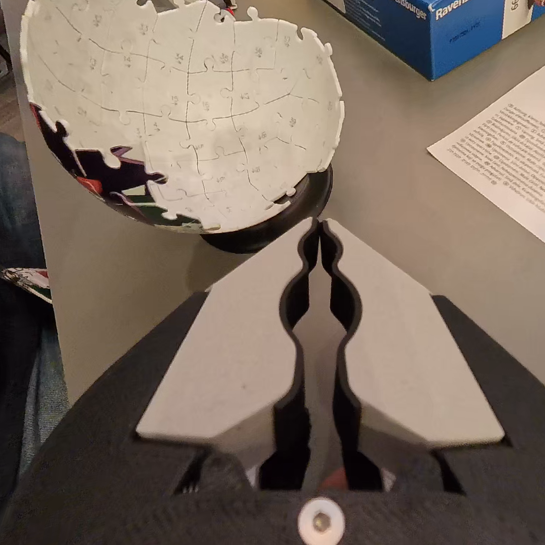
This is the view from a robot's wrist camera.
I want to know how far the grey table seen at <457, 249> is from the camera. About 17.6 cm
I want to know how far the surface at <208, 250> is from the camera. About 23.2 cm
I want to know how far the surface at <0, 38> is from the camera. About 206.1 cm
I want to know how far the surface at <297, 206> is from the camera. About 20.7 cm
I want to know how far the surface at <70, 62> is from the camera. About 17.4 cm
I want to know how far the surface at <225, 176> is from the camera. About 21.2 cm
